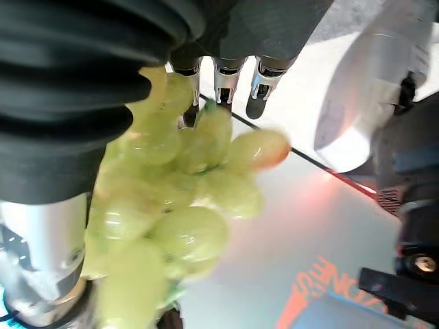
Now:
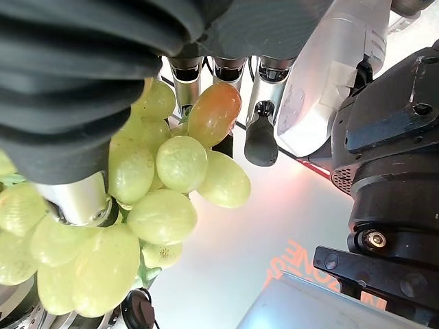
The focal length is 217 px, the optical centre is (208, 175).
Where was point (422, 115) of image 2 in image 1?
out of view
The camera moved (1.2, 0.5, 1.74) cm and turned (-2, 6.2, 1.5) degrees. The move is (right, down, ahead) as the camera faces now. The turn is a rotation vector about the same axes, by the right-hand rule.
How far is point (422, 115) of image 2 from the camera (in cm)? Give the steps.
Same point in image 1: out of view, so can't triangulate
Depth by eye: about 10.7 cm
